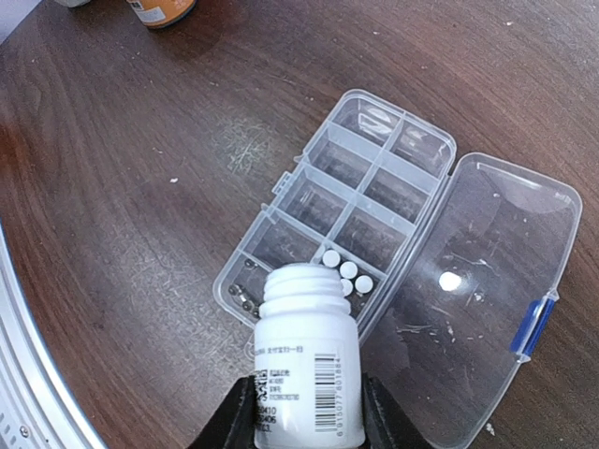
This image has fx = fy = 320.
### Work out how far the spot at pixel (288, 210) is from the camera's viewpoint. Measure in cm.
15.9 centimetres

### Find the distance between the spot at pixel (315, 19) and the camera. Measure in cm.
19.4 centimetres

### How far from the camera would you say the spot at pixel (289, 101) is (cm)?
17.8 centimetres

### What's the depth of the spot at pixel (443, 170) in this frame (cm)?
14.2 centimetres

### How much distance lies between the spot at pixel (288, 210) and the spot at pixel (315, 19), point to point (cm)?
14.3 centimetres

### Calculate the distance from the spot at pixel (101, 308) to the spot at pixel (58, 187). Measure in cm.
10.4 centimetres

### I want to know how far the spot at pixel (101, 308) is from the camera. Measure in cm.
16.2 centimetres

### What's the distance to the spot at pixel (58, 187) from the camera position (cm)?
18.9 centimetres

